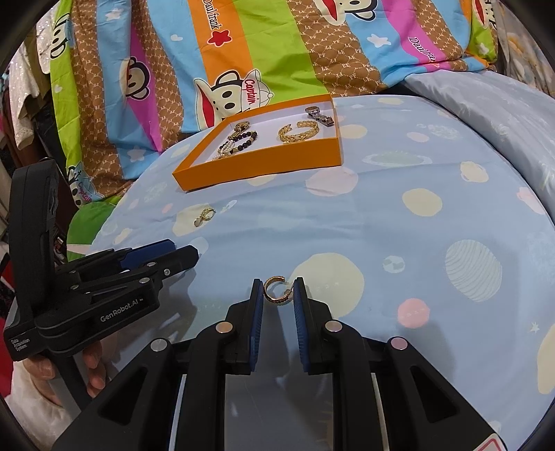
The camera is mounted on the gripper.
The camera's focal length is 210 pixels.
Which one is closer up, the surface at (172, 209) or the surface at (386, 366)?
The surface at (386, 366)
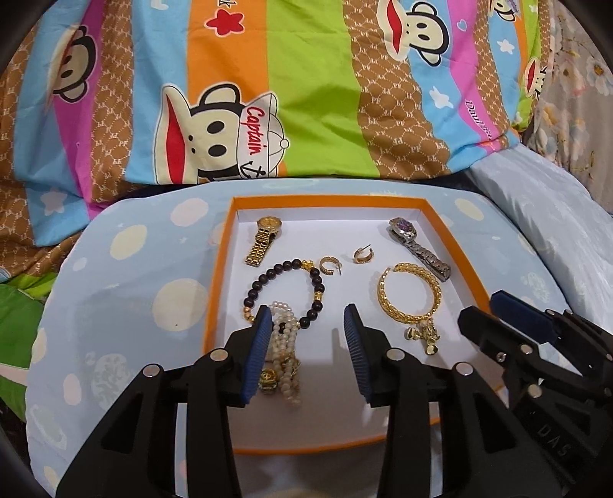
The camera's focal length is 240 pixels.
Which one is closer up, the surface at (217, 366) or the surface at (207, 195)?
The surface at (217, 366)
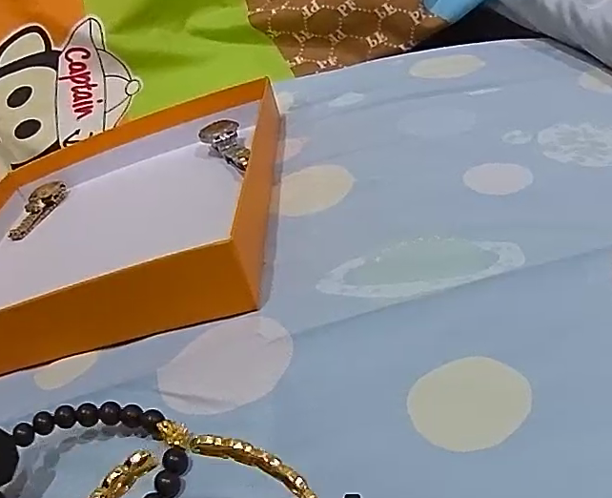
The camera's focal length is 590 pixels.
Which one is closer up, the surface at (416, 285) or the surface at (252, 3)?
The surface at (416, 285)
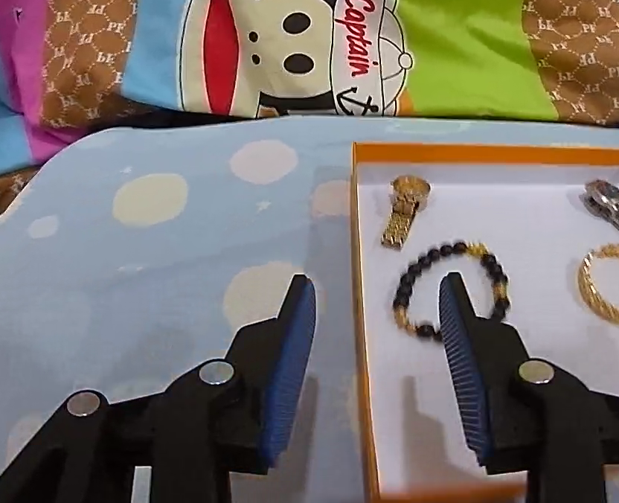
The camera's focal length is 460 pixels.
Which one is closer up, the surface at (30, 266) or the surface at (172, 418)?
The surface at (172, 418)
